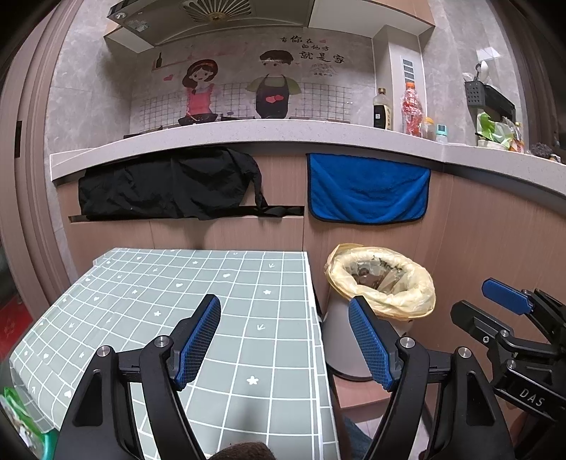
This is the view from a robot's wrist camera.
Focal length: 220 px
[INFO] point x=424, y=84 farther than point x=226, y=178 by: 19 cm
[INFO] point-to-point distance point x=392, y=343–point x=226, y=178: 50 cm
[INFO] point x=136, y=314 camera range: 32 cm
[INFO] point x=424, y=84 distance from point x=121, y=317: 140 cm
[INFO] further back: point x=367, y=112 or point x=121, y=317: Point x=367, y=112
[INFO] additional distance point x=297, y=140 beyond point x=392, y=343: 39 cm
